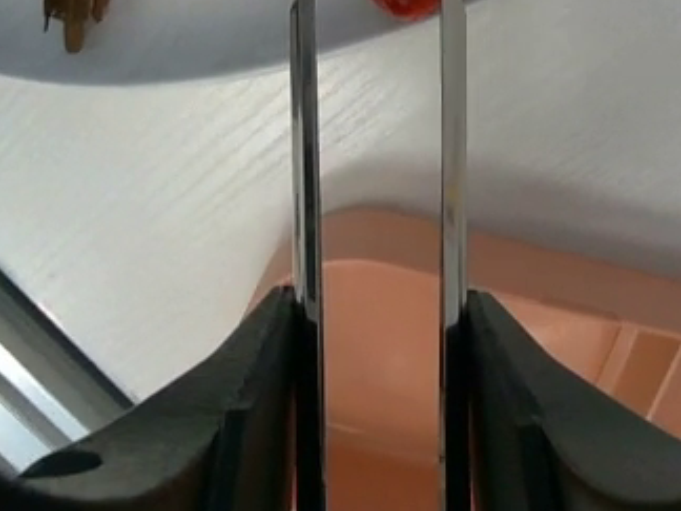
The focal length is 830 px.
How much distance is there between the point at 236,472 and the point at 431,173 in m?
0.20

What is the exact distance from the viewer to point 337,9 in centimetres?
21.7

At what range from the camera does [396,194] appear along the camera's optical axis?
0.27m

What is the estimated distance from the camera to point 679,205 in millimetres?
259

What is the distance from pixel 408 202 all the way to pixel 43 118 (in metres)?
0.12

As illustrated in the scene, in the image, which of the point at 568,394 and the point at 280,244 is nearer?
the point at 568,394

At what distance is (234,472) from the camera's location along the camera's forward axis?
0.230 ft

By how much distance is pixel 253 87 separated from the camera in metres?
0.26

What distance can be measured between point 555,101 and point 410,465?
0.14 m

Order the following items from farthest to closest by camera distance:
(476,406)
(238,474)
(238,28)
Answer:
(238,28)
(476,406)
(238,474)

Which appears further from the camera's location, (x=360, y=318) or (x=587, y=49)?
(x=360, y=318)

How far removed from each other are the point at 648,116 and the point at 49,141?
192 millimetres

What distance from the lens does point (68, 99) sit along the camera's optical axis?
264 mm

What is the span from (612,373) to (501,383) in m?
0.20

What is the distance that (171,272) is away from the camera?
29.1 centimetres

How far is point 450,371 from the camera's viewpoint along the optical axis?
0.11 metres

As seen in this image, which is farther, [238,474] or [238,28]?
[238,28]

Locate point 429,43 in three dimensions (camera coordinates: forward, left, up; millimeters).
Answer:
(243, -27, 64)

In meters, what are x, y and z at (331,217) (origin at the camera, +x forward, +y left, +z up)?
(0.270, 0.003, 0.013)

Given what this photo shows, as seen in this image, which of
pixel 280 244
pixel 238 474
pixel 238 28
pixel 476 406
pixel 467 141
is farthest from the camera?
pixel 280 244

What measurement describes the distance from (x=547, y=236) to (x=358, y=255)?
6.9cm

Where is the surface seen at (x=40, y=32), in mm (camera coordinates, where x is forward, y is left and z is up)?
(227, 82, 61)

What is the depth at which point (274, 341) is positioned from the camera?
0.375ft
